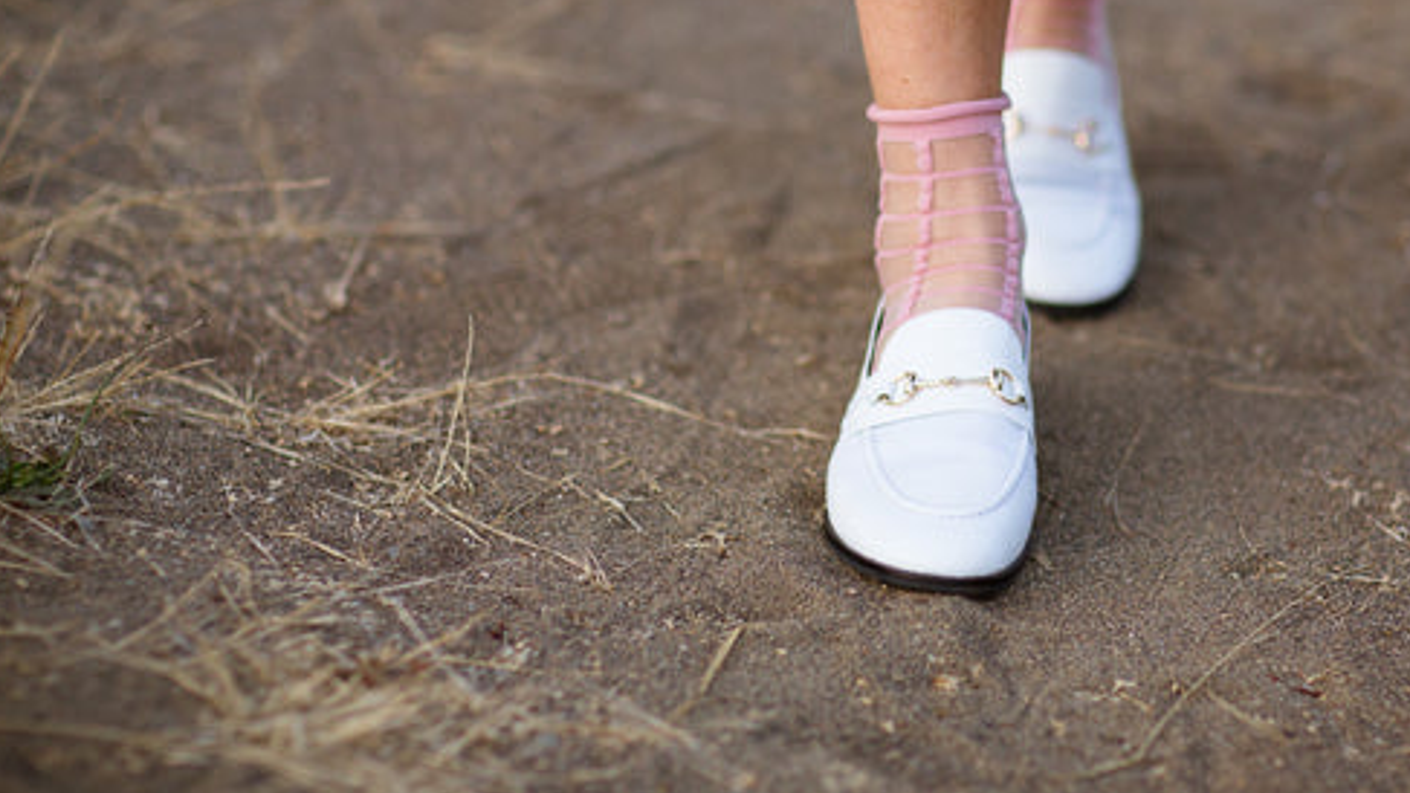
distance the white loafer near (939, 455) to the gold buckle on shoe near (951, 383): 3.9 cm
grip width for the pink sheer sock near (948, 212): 6.4 cm
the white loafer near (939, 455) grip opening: 9.0 cm
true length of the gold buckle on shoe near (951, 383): 6.6 cm
